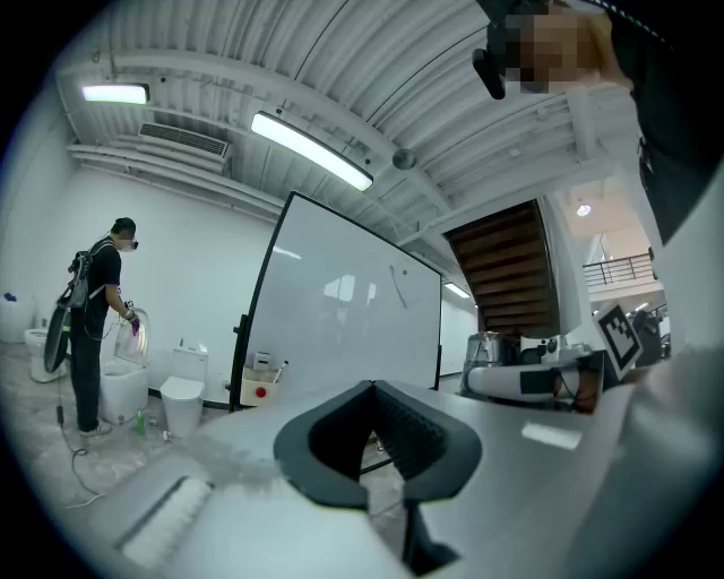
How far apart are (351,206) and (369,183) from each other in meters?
0.802

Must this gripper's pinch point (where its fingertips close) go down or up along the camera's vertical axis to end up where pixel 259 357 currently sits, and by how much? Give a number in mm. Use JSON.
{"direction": "down", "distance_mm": 163}

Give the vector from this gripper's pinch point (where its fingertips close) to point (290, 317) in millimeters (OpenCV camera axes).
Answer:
(-292, 46, 506)

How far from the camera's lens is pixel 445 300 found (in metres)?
3.510

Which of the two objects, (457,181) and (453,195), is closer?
(457,181)

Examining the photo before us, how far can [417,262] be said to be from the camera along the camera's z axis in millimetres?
1152

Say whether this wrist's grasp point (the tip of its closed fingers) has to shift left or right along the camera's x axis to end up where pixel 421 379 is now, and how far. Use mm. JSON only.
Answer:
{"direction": "right", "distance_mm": 363}

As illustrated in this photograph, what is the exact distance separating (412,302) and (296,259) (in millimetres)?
725

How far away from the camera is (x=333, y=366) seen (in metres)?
0.687

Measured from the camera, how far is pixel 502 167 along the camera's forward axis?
127.3 centimetres

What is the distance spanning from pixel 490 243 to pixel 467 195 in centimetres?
74.9

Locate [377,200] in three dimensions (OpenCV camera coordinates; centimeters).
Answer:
(16.0, -117.0, 204.6)

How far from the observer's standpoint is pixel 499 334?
79.52 inches

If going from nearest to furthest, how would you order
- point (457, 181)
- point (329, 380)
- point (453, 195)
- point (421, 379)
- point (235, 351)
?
point (235, 351), point (329, 380), point (421, 379), point (457, 181), point (453, 195)

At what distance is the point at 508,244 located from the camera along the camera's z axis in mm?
1911

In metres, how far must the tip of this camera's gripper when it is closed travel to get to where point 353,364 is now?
0.700

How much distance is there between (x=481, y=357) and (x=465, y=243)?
1.683m

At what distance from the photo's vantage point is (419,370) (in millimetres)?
1014

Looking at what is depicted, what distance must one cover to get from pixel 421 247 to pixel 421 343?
2194 millimetres

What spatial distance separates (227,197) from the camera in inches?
68.01

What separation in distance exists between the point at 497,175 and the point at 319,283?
215.4cm

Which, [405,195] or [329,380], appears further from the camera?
[405,195]

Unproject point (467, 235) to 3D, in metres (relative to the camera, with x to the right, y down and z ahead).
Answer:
(1.460, -0.789, 2.148)

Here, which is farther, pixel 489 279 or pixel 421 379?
pixel 489 279

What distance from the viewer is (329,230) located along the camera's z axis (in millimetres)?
771

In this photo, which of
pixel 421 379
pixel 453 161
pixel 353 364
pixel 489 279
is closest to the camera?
pixel 353 364

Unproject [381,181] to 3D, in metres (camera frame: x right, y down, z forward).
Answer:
(0.195, -1.265, 1.761)
